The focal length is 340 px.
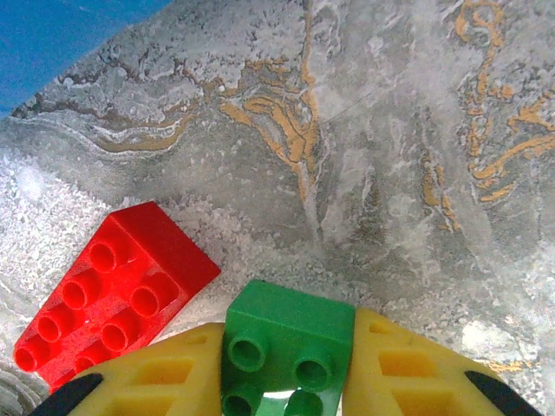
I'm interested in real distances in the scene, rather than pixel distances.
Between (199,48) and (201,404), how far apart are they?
8.8 cm

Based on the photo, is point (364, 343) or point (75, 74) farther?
point (75, 74)

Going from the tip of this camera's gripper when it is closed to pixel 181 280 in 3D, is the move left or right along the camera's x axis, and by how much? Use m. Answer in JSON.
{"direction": "left", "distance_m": 0.027}

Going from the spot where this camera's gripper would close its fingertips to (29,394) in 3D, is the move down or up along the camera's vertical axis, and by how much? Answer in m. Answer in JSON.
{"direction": "down", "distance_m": 0.042}

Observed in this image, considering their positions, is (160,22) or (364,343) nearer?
(364,343)

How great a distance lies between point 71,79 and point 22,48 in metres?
0.046

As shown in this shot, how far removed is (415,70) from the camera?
81 mm

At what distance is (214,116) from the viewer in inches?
3.78

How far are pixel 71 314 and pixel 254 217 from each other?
6.1cm

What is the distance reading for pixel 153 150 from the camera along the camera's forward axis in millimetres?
103

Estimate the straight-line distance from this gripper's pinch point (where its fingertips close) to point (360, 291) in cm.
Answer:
2.5

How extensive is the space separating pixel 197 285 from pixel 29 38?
65 millimetres

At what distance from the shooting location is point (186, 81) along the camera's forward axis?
0.096 metres

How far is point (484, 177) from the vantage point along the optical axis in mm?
81

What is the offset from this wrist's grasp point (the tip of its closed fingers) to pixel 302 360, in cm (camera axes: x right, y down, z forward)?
(0.4, 0.0, -1.6)

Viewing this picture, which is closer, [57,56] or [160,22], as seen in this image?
[57,56]

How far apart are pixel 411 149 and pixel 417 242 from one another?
0.079 feet

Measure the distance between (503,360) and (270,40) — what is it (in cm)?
10.4

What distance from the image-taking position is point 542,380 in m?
0.087

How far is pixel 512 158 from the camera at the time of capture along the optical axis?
0.259 ft

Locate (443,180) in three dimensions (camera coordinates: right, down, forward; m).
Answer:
(0.041, -0.007, 0.084)

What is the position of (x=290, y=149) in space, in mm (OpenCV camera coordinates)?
(3, -16, 92)

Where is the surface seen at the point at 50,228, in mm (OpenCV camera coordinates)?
(-81, 7, 120)

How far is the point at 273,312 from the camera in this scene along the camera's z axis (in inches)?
3.38

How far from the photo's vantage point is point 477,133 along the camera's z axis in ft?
0.262
